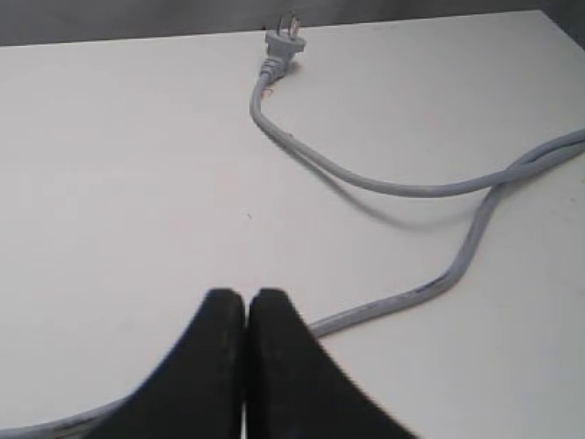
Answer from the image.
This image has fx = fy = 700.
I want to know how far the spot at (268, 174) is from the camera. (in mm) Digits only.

476

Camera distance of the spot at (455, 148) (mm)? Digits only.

502

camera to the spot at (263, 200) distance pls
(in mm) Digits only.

453

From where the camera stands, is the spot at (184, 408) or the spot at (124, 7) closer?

spot at (184, 408)

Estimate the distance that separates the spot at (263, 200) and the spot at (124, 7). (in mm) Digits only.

570

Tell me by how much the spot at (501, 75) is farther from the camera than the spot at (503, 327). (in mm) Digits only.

219

